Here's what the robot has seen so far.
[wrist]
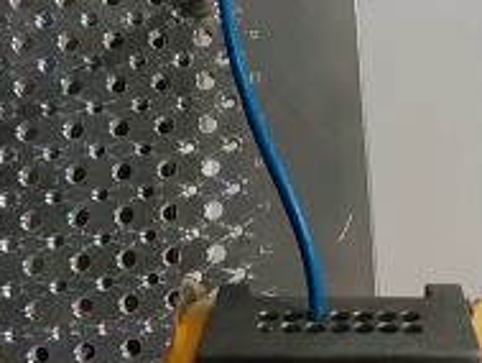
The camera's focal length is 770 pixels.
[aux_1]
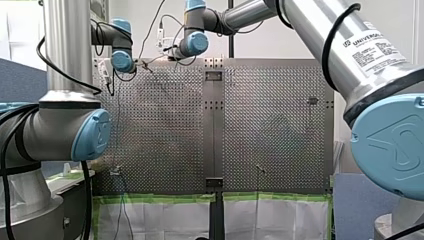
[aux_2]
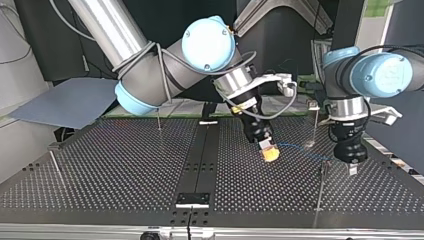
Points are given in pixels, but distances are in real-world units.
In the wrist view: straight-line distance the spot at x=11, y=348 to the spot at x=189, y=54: 15.4 cm
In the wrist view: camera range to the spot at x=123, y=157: 35.9 cm
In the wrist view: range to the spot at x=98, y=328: 35.0 cm
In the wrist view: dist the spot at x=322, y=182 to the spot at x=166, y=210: 7.2 cm
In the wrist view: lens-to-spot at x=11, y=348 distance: 35.0 cm
